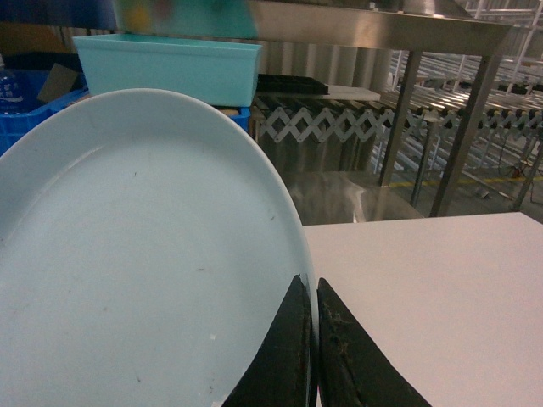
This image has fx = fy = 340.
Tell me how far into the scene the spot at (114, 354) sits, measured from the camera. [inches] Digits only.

4.9

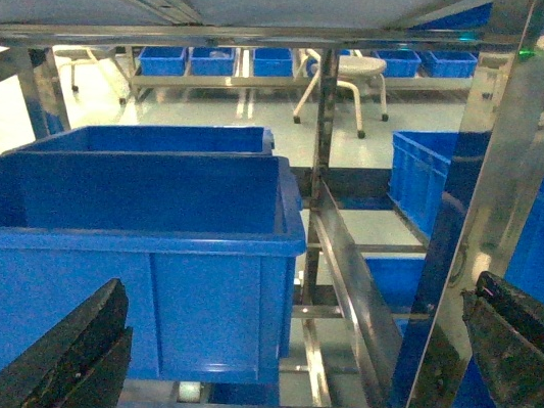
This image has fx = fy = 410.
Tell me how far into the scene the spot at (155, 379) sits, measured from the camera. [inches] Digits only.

17.0

